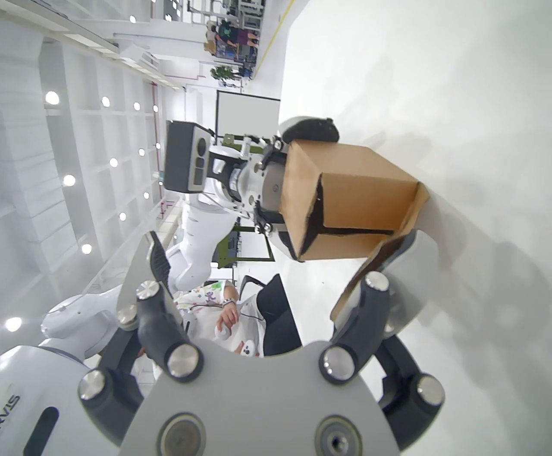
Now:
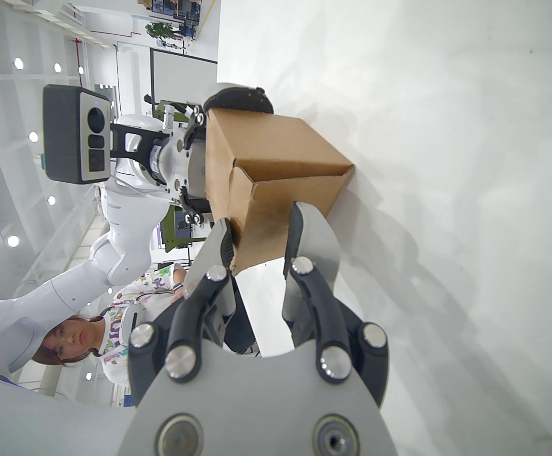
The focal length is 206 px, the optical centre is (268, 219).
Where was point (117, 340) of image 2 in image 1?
hidden
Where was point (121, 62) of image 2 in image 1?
[188, 101]
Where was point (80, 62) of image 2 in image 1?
[155, 101]
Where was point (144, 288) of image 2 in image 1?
[197, 299]
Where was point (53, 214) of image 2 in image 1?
[122, 228]
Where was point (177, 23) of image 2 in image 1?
[237, 66]
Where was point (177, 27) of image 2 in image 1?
[236, 69]
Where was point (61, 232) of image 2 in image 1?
[127, 245]
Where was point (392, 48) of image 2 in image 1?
[458, 86]
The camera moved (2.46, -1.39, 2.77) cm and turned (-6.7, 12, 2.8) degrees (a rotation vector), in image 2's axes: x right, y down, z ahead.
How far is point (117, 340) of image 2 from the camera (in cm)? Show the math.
Same point in image 1: hidden, so can't triangulate
Depth by eye ≈ 78.0 cm
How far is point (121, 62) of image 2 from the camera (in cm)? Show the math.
Same point in image 1: (188, 101)
Lens distortion: too large to triangulate
Depth by eye ≈ 504.2 cm
